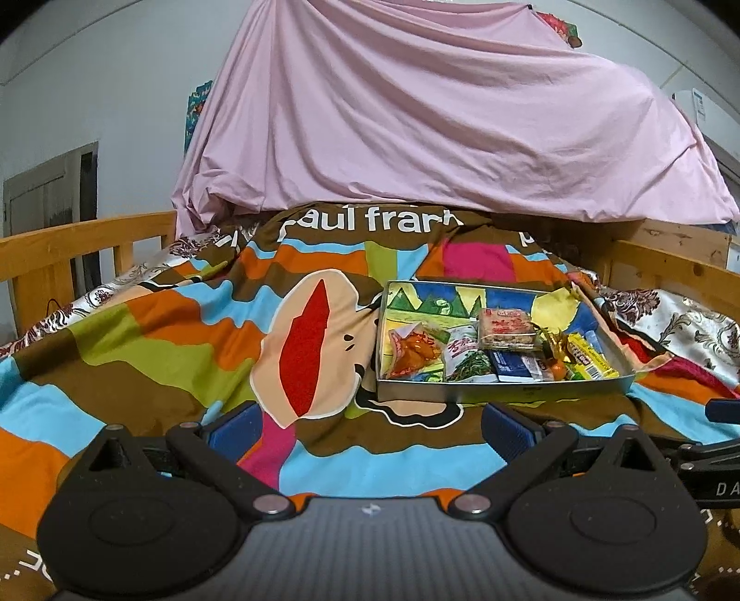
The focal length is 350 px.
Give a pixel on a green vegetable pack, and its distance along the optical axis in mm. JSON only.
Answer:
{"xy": [467, 361], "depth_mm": 404}

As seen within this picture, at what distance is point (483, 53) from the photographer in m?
0.63

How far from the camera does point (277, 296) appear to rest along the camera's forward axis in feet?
1.61

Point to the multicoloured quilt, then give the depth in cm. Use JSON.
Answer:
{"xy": [162, 347], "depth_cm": 30.4}

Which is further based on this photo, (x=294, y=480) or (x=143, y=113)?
(x=143, y=113)

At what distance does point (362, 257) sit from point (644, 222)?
66.2 centimetres

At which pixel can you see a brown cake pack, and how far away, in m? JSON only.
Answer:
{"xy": [506, 328], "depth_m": 0.409}

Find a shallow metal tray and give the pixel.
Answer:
[499, 393]

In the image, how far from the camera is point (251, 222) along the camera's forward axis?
84.3 centimetres

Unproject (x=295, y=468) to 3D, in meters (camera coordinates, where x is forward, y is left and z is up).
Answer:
(0.240, 0.059, -0.112)

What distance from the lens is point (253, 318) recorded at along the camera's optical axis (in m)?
0.43

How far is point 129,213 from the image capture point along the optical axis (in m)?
1.01

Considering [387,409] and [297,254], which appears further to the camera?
[297,254]

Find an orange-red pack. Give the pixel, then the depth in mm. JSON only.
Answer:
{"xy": [411, 354], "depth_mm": 409}

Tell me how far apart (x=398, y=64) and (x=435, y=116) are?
0.20 metres

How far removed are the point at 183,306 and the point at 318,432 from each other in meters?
0.23

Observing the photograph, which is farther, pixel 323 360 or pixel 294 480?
pixel 323 360

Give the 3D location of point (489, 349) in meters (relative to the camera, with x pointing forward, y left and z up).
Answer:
(0.405, -0.144, -0.035)

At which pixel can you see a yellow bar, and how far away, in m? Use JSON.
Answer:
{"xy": [592, 361], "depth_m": 0.396}

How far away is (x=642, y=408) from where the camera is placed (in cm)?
30.6

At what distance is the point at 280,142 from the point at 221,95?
238 millimetres

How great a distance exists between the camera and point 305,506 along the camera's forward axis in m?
0.06

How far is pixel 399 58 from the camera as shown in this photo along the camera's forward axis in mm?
703
